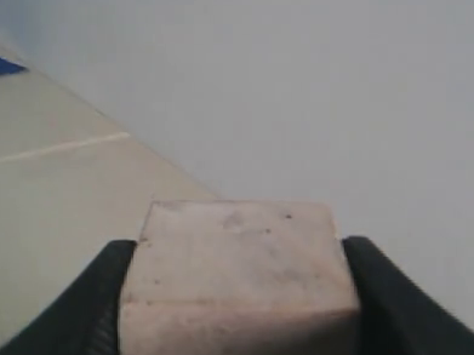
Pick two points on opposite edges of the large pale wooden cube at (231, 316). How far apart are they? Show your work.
Physical size ≈ 3.5 cm
Edge pixels: (120, 316), (358, 316)
Apparent size = 358 - 120 = 238 px
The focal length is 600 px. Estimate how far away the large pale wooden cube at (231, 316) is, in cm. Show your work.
Depth = focal length * physical size / apparent size = 600 * 3.5 / 238 = 8.8 cm
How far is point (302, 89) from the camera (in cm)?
66.8
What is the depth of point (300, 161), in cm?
69.2
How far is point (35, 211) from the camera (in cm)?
75.0
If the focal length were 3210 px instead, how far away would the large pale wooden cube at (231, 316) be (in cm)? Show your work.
Depth = focal length * physical size / apparent size = 3210 * 3.5 / 238 = 47.2 cm
